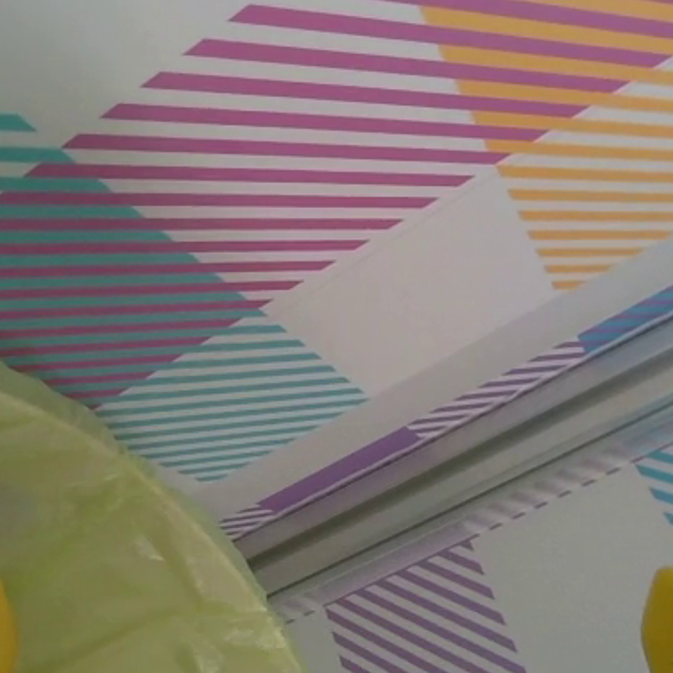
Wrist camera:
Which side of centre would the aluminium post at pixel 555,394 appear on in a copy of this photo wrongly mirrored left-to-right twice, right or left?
right
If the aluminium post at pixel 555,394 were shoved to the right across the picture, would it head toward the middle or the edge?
the edge
